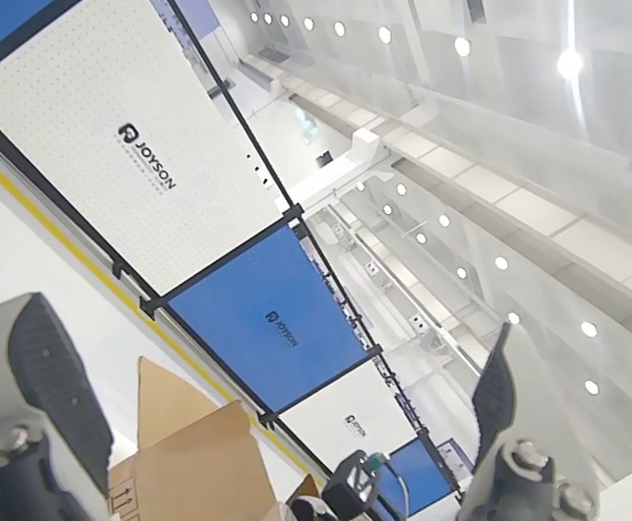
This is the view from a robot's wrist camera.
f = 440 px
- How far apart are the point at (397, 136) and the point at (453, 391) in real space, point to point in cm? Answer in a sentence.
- The direct distance between the point at (397, 136) and the point at (453, 391) works out to 627 centimetres.
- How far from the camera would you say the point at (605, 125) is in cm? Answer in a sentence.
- In camera coordinates, the point at (605, 125) has a depth of 807 centimetres.
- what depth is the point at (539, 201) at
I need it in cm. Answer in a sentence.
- The z-distance from the camera to the point at (539, 201) is 961 centimetres.
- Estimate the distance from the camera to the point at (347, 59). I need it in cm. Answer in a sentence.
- The point at (347, 59) lies at roughly 1202 centimetres from the camera.
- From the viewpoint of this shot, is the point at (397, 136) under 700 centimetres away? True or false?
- False
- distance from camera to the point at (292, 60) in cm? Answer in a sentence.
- The distance from the camera to the point at (292, 60) is 1292 centimetres.
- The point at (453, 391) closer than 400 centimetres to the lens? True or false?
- False
